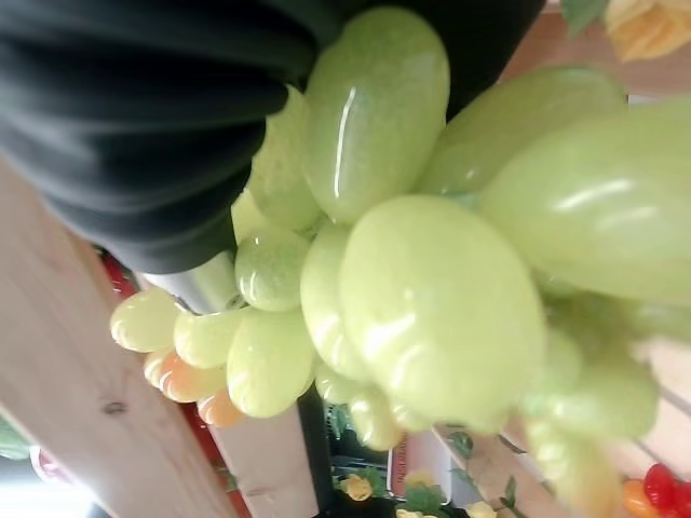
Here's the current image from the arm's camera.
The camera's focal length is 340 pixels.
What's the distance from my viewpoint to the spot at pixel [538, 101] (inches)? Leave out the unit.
3

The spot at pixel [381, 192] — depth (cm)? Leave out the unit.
8

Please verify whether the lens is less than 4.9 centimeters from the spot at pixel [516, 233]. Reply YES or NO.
NO.

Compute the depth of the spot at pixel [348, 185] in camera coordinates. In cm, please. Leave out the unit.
8

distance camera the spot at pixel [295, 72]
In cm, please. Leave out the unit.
6

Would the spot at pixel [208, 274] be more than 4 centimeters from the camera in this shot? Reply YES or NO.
YES.

